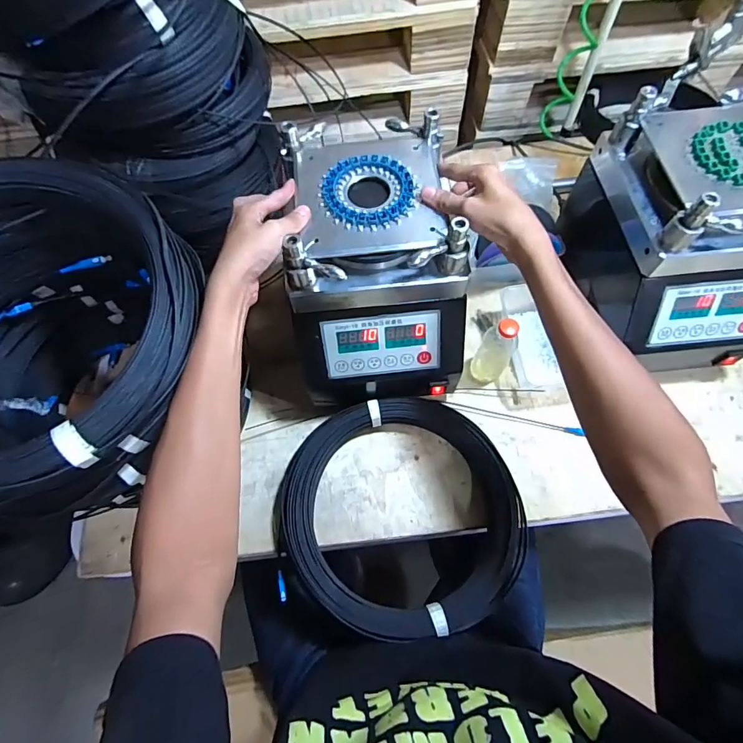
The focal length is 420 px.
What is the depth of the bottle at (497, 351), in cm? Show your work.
Opposite edges: (511, 318), (480, 383)
True size ≈ 10.8 cm
Size in the image = √((511 − 480)² + (383 − 318)²) = 72 px
Depth = focal length × true size ÷ size in the image = 420 × 10.8 ÷ 72 = 63.0 cm
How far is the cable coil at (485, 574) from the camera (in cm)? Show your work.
Opposite edges: (273, 518), (526, 518)
True size ≈ 35.0 cm
Size in the image = 526 − 273 = 253 px
Depth = focal length × true size ÷ size in the image = 420 × 35.0 ÷ 253 = 58.1 cm
